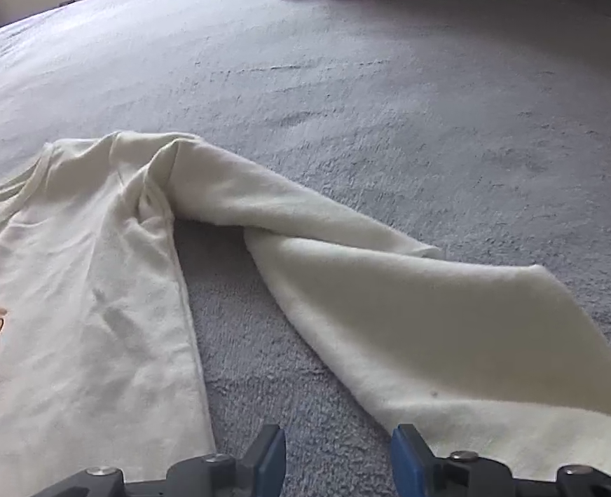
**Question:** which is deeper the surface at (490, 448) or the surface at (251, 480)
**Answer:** the surface at (490, 448)

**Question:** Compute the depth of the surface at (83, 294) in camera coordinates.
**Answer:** 23.9 centimetres

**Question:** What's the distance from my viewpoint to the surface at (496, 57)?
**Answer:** 46.1 centimetres

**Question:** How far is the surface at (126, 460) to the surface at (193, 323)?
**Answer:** 7.8 centimetres

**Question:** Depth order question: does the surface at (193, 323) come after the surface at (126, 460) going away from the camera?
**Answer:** yes

